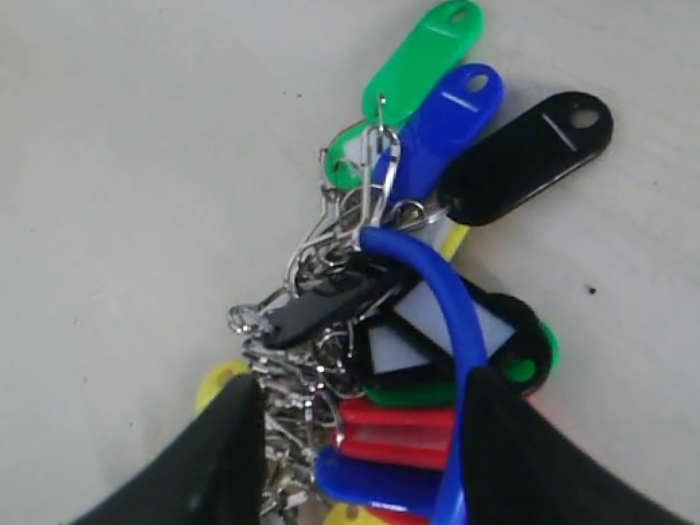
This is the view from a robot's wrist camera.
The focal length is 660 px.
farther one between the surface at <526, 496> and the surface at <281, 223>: surface at <281, 223>
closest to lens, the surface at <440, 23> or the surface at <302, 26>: surface at <440, 23>
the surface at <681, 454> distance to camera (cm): 13.3
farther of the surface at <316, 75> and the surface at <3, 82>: surface at <3, 82>
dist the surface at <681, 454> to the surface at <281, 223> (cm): 13.5
